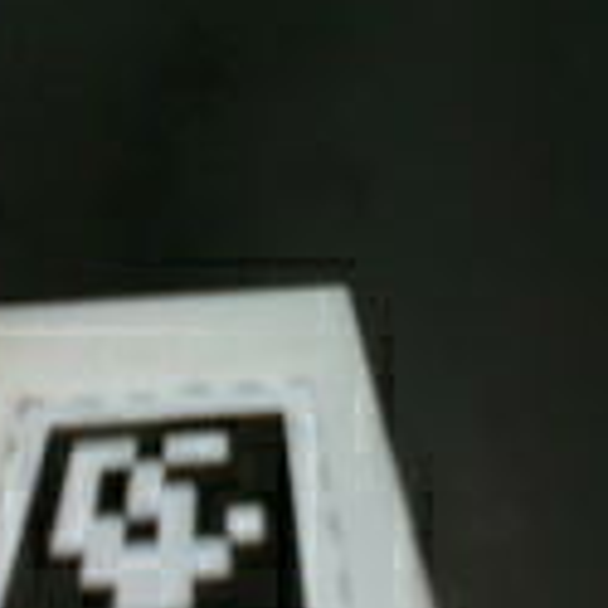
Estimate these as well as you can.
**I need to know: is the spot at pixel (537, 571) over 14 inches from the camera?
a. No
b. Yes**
a.

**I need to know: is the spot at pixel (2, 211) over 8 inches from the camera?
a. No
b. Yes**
a.

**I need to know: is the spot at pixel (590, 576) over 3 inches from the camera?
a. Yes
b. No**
a.

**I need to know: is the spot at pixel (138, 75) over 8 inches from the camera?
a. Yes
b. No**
b.

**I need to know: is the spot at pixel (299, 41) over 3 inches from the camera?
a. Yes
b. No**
a.

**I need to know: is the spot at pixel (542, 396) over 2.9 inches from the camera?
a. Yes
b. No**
a.

